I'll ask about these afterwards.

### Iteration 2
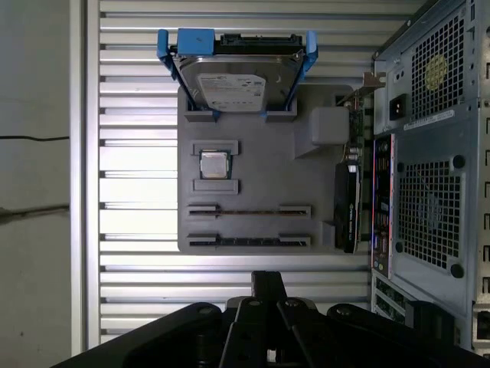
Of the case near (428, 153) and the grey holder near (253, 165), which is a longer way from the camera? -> the grey holder
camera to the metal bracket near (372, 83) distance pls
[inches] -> approx. 9.9 inches
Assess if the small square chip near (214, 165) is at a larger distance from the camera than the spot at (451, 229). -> yep

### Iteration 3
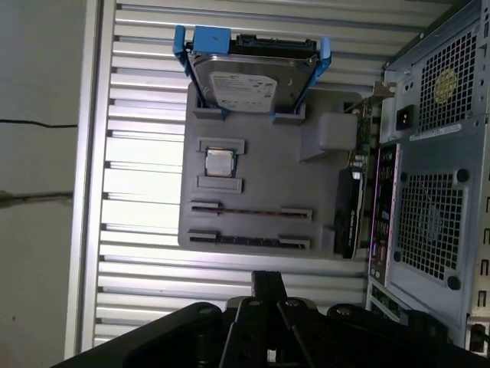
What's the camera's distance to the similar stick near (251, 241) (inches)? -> approx. 14.5 inches
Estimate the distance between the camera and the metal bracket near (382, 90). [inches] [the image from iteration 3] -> approx. 10.0 inches
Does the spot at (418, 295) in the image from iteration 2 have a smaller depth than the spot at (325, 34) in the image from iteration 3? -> yep
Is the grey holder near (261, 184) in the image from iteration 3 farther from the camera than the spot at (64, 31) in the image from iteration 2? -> nope
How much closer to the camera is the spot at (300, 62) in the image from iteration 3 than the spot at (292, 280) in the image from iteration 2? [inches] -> 5.9 inches
